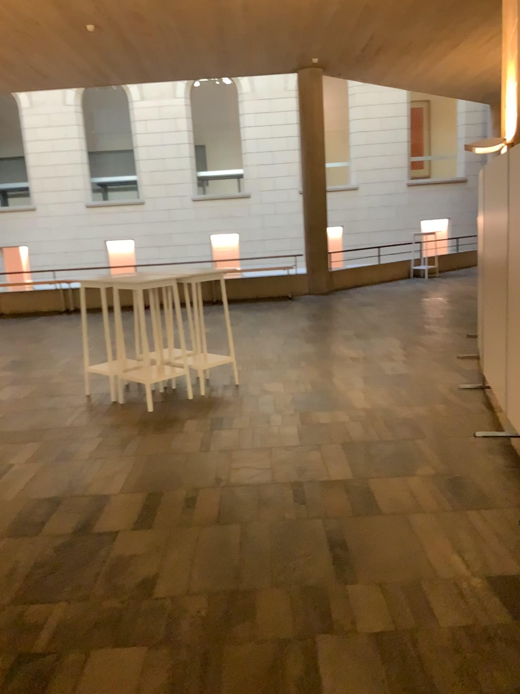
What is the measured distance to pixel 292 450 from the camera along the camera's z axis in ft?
13.2

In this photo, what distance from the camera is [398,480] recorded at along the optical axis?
3.46 m

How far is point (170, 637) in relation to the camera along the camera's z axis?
2.23m

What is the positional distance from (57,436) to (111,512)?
1511mm

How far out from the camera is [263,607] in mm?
2377

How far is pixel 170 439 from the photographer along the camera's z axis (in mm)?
4359

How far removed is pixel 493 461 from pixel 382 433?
0.83 metres

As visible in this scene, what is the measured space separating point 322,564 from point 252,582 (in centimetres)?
34

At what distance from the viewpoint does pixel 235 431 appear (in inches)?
175

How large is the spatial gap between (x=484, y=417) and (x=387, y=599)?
7.67 feet

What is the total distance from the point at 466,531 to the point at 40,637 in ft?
6.48

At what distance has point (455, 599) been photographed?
2.35 m

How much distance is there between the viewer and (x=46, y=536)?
3.04 m

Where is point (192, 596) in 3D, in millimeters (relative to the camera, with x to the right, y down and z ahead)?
(-284, 1098, 2471)

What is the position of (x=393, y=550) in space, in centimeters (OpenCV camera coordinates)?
(63, 99, 272)

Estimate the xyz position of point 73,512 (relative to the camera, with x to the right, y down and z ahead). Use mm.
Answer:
(-1056, 983, 3289)

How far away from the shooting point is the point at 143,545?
2.90 m
